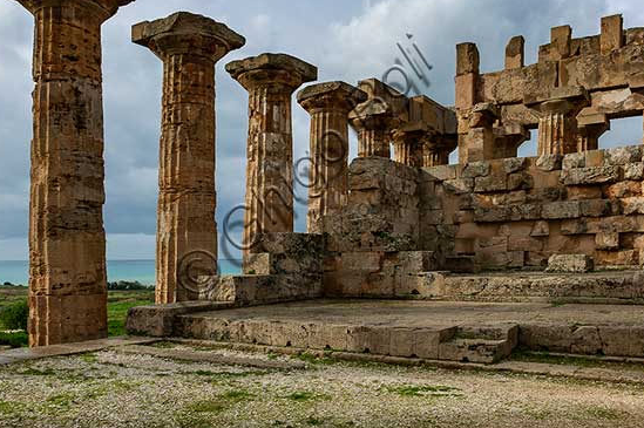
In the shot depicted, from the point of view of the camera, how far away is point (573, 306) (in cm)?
819

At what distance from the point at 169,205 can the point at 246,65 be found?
3.94 meters

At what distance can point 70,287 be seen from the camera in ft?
33.1

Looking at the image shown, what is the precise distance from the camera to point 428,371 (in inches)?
222

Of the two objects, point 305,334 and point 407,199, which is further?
point 407,199

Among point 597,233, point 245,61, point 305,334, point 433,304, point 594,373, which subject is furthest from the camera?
point 245,61

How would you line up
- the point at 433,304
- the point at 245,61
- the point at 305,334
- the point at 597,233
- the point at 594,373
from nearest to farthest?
the point at 594,373 < the point at 305,334 < the point at 433,304 < the point at 597,233 < the point at 245,61

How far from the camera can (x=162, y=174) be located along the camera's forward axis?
1421 cm

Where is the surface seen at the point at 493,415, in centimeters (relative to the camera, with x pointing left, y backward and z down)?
(-105, -409, 123)

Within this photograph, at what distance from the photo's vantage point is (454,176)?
13.5 m

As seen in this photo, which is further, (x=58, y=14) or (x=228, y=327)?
(x=58, y=14)

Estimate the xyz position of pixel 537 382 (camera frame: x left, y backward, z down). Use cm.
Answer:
(-166, -510, 129)

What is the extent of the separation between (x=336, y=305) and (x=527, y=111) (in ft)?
56.7

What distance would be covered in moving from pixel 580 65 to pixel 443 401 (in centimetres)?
2058

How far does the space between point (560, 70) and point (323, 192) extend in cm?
1083

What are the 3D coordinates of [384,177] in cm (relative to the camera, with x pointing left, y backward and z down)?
(-114, -1181, -69)

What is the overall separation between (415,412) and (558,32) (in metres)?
22.4

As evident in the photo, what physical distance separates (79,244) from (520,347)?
7.05 m

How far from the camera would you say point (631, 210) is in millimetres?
11831

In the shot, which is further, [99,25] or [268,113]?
[268,113]

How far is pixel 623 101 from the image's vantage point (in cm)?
2250

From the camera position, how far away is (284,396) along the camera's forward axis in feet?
15.4

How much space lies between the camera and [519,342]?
248 inches
